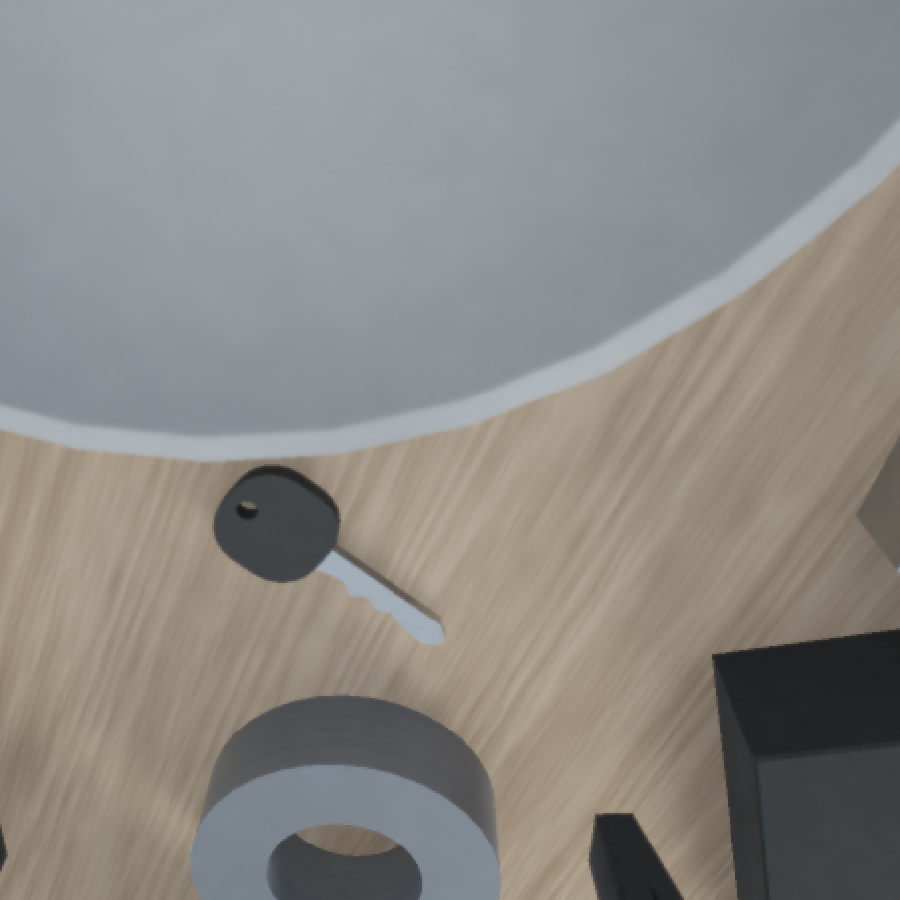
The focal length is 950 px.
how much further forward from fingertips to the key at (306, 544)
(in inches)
Looks like 2.1 inches.
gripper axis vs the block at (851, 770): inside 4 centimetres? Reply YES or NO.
NO
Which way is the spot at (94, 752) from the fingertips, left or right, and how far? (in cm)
Just about 5.0 centimetres to the left.
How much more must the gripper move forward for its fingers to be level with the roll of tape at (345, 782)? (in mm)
37 millimetres along the approach axis.
